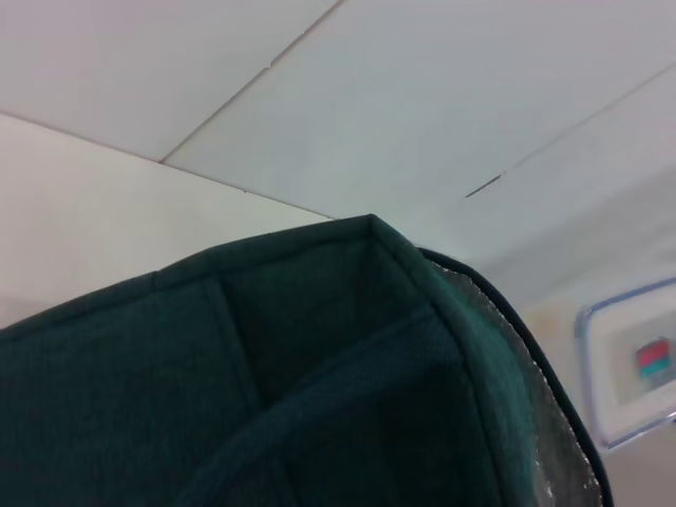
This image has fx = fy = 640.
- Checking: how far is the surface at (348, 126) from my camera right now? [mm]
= 534
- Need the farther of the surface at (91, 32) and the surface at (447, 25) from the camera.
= surface at (447, 25)
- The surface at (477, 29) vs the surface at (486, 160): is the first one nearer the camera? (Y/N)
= Y
